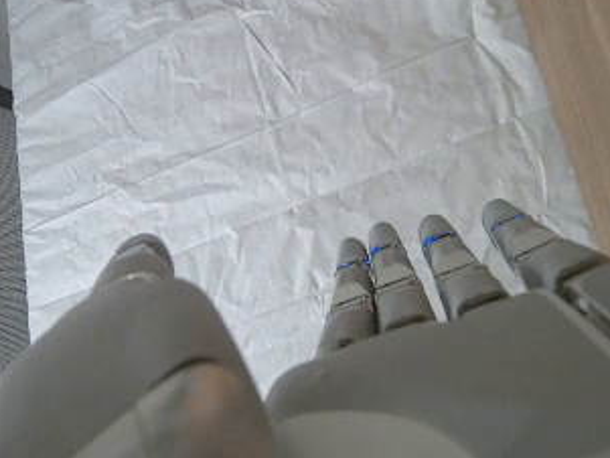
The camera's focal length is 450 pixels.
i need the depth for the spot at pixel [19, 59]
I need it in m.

The camera is 0.812 metres from the spot at pixel [19, 59].

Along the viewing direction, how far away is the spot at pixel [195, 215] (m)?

About 0.667 metres.

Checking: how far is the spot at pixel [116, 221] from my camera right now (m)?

The depth is 0.704 metres.

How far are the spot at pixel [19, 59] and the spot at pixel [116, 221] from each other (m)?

Close to 0.382 metres.

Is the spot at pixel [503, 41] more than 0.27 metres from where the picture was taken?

yes

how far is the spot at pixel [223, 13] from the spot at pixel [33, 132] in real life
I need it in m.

I get 0.400 metres.

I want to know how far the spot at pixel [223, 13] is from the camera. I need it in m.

0.688 metres or so.

